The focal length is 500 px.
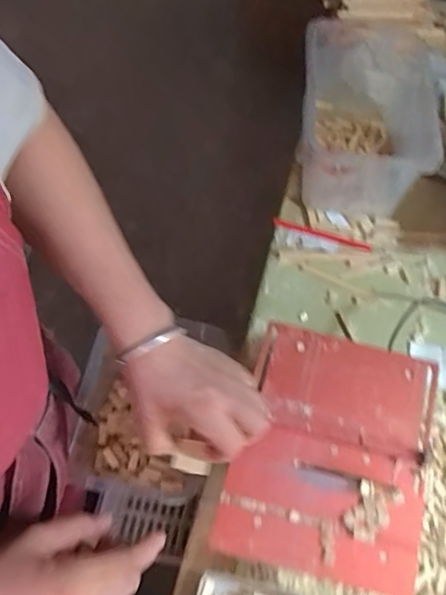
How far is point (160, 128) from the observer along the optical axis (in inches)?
70.08

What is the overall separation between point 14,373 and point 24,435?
0.163 feet

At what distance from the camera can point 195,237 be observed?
173.8cm

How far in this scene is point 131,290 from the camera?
0.44 metres

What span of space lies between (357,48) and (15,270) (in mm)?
745

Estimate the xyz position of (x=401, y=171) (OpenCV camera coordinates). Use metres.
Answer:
(0.236, -0.165, 0.649)

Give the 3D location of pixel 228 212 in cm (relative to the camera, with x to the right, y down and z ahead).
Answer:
(2.2, -28.2, 168.9)

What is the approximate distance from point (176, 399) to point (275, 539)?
0.565 ft

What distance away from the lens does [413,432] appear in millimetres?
499

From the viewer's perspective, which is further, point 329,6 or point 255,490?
point 329,6

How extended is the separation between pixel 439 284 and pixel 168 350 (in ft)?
1.52

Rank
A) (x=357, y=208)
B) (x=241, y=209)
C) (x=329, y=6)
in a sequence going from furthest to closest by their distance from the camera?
(x=241, y=209) → (x=329, y=6) → (x=357, y=208)

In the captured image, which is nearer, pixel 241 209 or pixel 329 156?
pixel 329 156

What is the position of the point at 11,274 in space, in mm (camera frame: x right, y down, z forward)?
(-121, -13, 301)

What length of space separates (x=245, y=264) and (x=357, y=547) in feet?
4.09

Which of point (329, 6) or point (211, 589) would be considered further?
point (329, 6)

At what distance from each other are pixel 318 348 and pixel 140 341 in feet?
0.71

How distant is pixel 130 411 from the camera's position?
0.72 metres

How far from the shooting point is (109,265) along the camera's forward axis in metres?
0.44

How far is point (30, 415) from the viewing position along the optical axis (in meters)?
0.33

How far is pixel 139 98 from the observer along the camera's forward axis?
1.79m

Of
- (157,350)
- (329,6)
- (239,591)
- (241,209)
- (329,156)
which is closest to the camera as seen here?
(157,350)

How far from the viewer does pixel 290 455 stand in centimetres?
49.8
